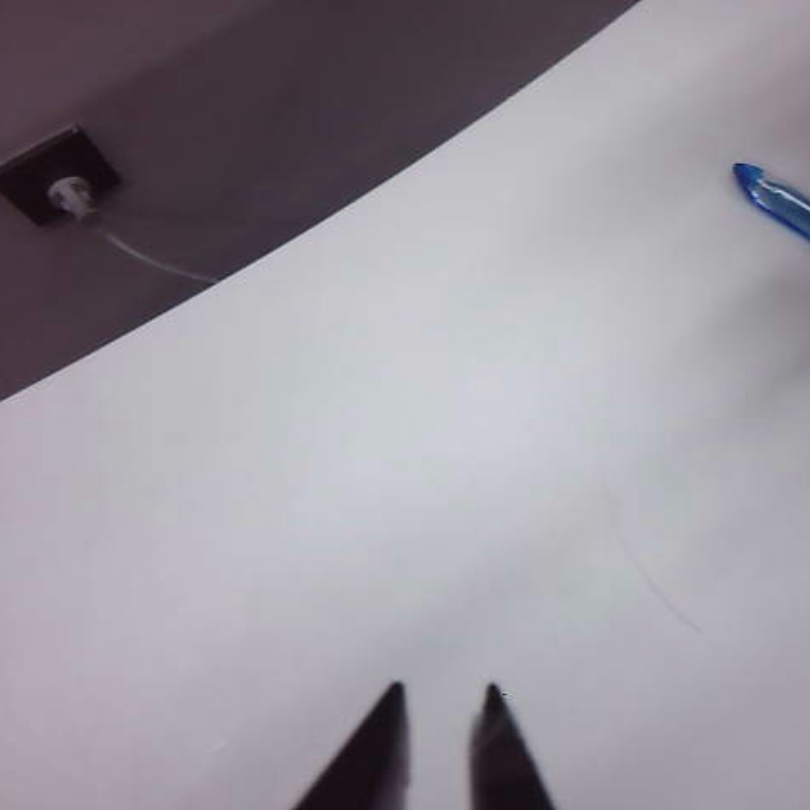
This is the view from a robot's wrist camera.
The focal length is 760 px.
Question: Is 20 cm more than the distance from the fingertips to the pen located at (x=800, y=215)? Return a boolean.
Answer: false

